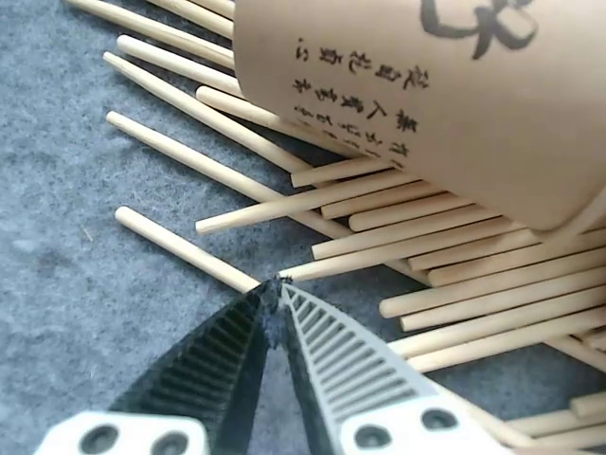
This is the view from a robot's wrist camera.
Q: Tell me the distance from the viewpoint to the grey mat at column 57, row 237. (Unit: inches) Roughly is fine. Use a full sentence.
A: The grey mat at column 57, row 237 is at a depth of 5 inches.
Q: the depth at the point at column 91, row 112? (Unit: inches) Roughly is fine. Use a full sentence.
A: The point at column 91, row 112 lies at roughly 6 inches from the camera.
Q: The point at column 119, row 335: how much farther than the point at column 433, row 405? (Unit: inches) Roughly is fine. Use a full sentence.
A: The point at column 119, row 335 sits deeper in the scene than the point at column 433, row 405, by 2 inches.
